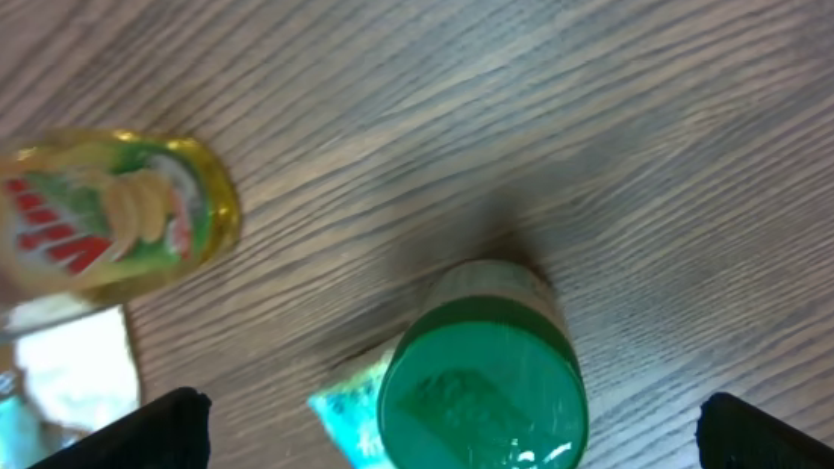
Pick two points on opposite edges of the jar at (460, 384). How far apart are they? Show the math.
Physical size ≈ 6.0 cm
Endpoints: (382, 384), (583, 384)
Size in the image = 583 − 382 = 201 px
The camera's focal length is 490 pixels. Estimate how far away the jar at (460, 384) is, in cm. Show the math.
Depth = focal length × physical size ÷ size in the image = 490 × 6.0 ÷ 201 = 14.6 cm
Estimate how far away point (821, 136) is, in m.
0.205
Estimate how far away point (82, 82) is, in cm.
22.7
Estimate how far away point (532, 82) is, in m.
0.211
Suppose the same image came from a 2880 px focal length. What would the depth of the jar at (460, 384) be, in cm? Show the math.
Depth = focal length × physical size ÷ size in the image = 2880 × 6.0 ÷ 201 = 86.0 cm
